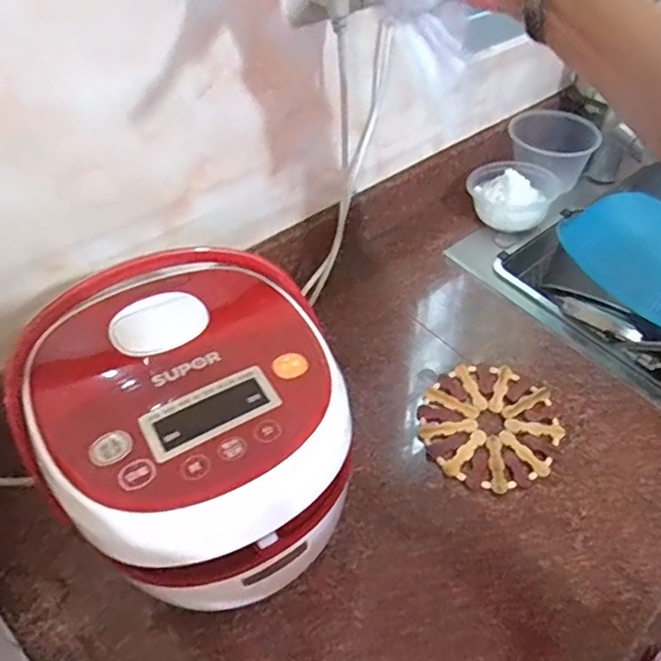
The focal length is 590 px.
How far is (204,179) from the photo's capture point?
2.037ft

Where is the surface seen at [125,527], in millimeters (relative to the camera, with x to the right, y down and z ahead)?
(-115, 115, 366)

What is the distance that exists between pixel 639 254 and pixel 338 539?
1.557 feet

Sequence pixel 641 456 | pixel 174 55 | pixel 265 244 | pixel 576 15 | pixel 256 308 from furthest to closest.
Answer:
1. pixel 265 244
2. pixel 641 456
3. pixel 174 55
4. pixel 256 308
5. pixel 576 15

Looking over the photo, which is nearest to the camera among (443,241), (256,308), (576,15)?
(576,15)

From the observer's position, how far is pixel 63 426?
15.59 inches

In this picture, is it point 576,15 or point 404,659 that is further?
point 404,659

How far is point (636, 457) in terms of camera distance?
59.7cm

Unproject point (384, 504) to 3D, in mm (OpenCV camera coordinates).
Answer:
(57, 175, 586)

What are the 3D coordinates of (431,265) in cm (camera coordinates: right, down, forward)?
(14.5, -9.1, 80.8)

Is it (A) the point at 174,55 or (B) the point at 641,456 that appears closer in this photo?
(A) the point at 174,55

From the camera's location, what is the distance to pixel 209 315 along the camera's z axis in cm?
46.6

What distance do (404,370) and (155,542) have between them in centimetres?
39.1

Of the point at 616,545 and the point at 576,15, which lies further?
the point at 616,545

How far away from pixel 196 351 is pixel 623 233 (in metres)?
0.527

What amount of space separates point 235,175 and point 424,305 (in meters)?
0.283

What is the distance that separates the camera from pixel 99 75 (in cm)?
51.0

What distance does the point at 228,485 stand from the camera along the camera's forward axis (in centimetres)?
36.0

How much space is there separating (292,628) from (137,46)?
50.5cm

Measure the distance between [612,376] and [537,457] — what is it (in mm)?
160

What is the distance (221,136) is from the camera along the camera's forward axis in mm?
604

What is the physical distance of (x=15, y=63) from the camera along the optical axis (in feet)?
1.563

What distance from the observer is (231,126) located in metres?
0.605
